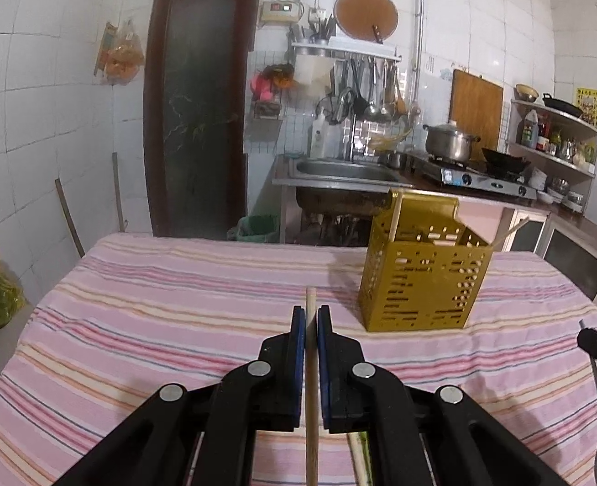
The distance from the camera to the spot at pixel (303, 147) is 1518 millimeters.
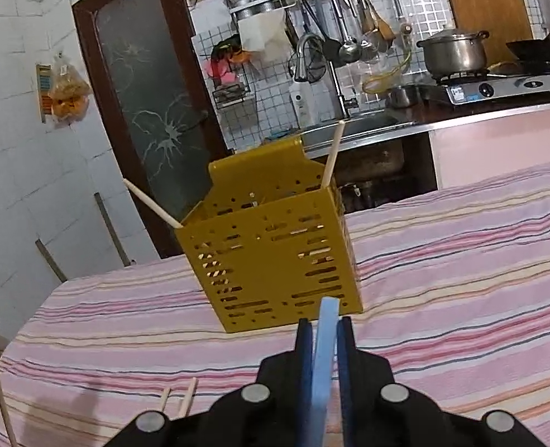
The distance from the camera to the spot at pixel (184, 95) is 1592 millimeters.
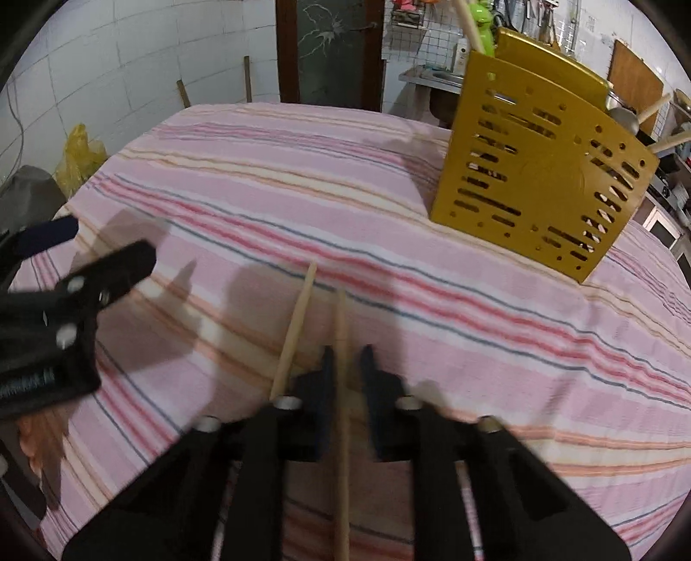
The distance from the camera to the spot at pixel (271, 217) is 185 millimeters.
